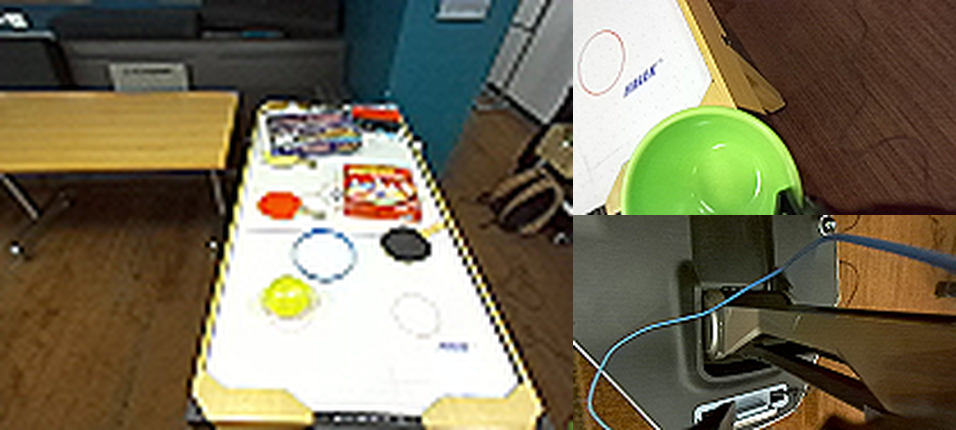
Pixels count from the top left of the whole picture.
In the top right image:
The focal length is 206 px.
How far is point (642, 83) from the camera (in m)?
0.333
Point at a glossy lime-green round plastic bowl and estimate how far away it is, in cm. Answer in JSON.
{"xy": [710, 168], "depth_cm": 19.5}
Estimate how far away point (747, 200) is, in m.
0.182
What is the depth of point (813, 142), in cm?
98.1
